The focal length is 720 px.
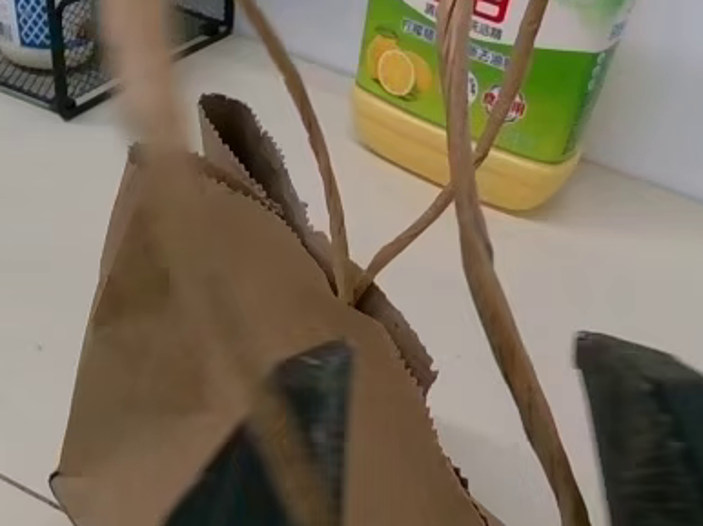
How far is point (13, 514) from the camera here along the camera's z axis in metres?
0.232

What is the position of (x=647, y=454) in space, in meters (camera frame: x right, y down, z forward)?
(0.031, 0.020, 0.074)

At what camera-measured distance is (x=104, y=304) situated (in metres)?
0.187

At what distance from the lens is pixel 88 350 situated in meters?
0.200

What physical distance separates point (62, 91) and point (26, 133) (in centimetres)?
3.3

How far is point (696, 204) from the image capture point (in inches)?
19.32

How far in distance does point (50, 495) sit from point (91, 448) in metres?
0.051

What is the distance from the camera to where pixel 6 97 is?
451 mm

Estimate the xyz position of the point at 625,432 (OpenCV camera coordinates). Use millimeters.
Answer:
(31, 19, 79)

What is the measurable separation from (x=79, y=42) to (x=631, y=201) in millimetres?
376

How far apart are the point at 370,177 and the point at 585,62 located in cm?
14.3

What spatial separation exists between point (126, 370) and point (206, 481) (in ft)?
0.442

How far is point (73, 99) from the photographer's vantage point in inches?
17.28

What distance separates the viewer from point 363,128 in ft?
1.515

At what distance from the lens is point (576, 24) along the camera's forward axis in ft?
1.197

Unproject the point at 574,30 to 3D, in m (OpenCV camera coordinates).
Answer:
(0.114, -0.119, 0.366)

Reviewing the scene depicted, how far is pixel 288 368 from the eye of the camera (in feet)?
0.296

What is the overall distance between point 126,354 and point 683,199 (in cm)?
42.3
